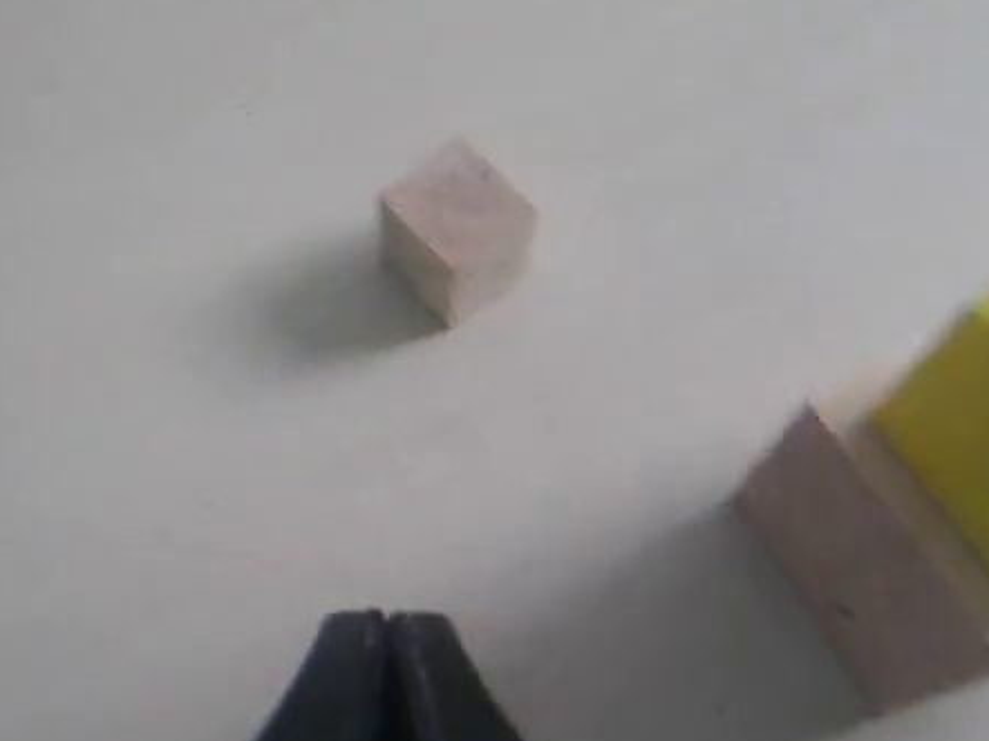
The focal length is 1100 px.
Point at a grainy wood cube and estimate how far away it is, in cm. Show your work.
Position in the image: (457, 227)
Endpoints: (406, 278), (509, 181)
Size in pixels = sqrt((509 - 406)**2 + (278 - 181)**2) = 141 px
Physical size ~ 4.8 cm
Distance from the camera = focal length * physical size / size in pixels = 1100 * 4.8 / 141 = 37.4 cm
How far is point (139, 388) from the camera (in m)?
0.386
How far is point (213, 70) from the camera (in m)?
0.442
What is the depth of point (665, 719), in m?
0.340
